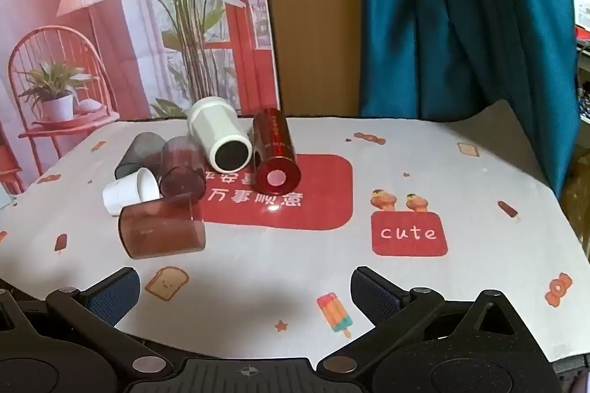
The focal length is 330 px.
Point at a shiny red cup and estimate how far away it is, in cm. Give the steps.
Position in the image: (275, 155)
Opposite edges: (256, 152), (293, 151)
Span in pixels = √((293 − 256)² + (152 − 151)²) = 37 px
True span ≈ 5.1 cm
Depth = focal length × true span ÷ span in pixels = 330 × 5.1 ÷ 37 = 45.5 cm
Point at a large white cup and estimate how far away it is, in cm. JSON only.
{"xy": [220, 137], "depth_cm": 45.9}
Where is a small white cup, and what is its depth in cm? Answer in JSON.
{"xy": [129, 190], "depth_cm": 40.5}
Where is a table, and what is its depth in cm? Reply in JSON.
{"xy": [456, 172], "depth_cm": 42.1}
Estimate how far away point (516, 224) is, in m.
0.316
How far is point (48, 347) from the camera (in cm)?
5.4
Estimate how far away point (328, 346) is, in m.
0.257
